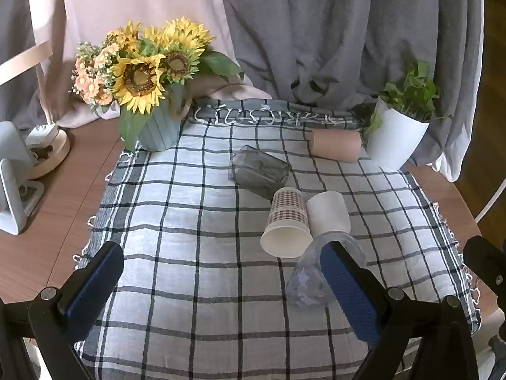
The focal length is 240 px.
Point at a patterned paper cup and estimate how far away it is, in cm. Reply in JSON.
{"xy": [285, 223], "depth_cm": 29.8}
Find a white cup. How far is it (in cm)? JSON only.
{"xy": [327, 215], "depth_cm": 32.0}
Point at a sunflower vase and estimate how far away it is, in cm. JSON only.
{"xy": [157, 94], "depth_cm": 33.0}
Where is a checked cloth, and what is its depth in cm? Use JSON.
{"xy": [186, 261], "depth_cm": 32.6}
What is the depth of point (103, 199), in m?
0.407
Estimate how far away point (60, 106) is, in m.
0.583
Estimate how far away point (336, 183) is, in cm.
44.2
